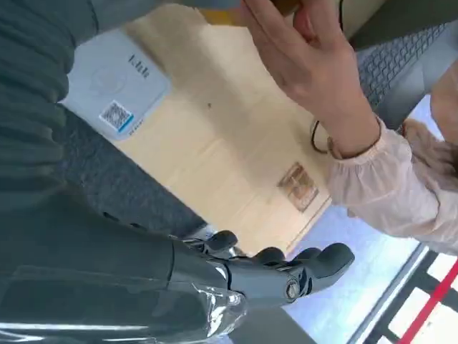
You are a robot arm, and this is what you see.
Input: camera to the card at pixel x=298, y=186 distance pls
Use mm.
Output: approximately 525 millimetres
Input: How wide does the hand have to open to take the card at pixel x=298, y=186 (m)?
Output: approximately 0.055 metres
